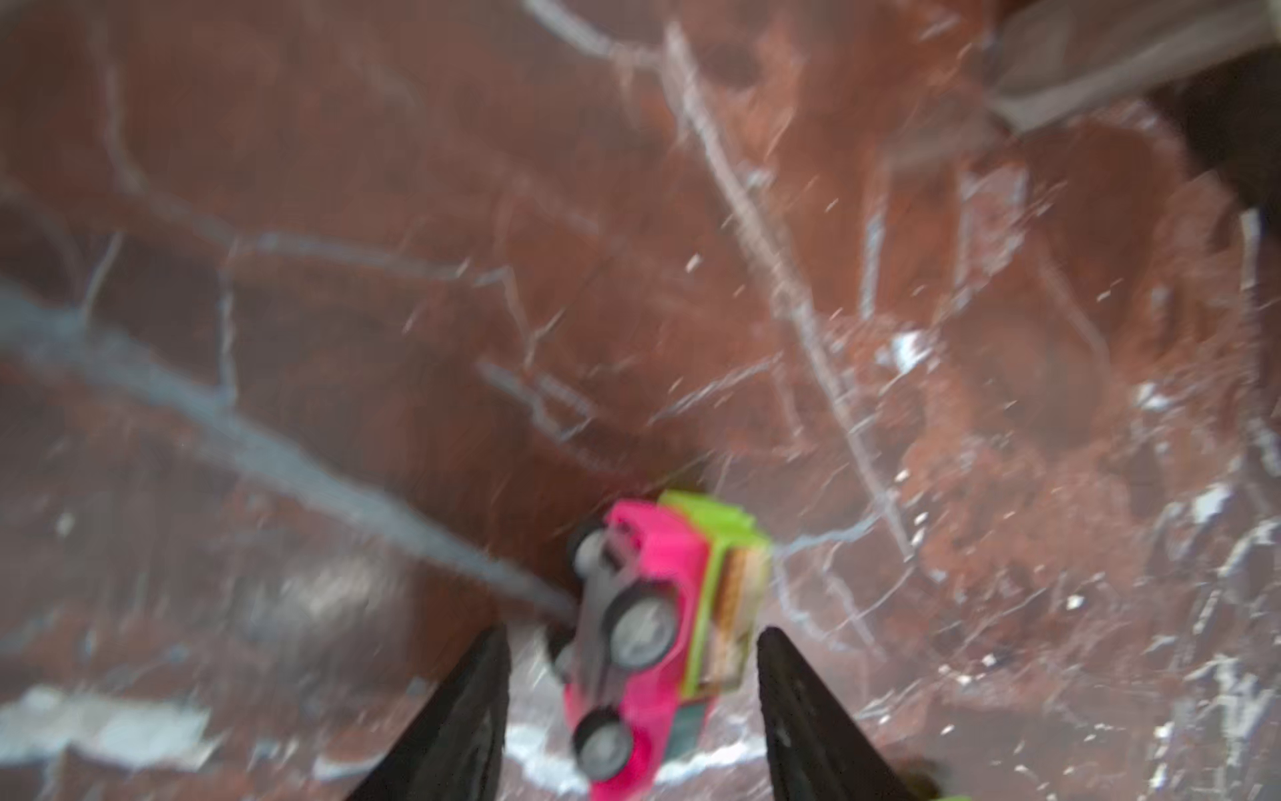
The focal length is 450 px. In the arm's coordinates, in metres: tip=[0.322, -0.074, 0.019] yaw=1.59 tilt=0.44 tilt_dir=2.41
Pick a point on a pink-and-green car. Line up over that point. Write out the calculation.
Pink-and-green car: at (669, 560)
Where the gripper would land: (634, 658)
Error right in the picture ≈ 0.002 m
Error up in the picture ≈ 0.026 m
Picture right, in the arm's axes = (cos(yaw), sin(yaw)) = (cos(1.59), sin(1.59)) = (-0.019, 1.000)
Picture up, in the arm's axes = (-sin(yaw), cos(yaw)) = (-1.000, -0.019)
Move = error right × picture right + error up × picture up = 0.002 × (-0.019, 1.000) + 0.026 × (-1.000, -0.019) = (-0.026, 0.002) m
Goal = tip + move = (0.322, -0.074) + (-0.026, 0.002) = (0.296, -0.072) m
Length of the move = √((-0.026)² + 0.002²) = 0.026 m
Lined up already (within 0.02 m)? 0.026 ≥ 0.02, so no
